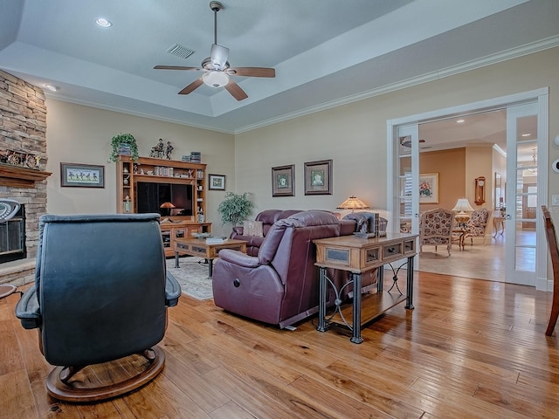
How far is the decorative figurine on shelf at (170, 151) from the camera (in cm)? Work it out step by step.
Edges: (170, 141), (167, 159)
True span ≈ 38.5 cm
Span in the image = √((170 - 167)² + (159 - 141)²) = 18 px
Focal length ≈ 310 px
Distance = focal length · true span / span in the image = 310 · 38.5 / 18 = 663.1 cm
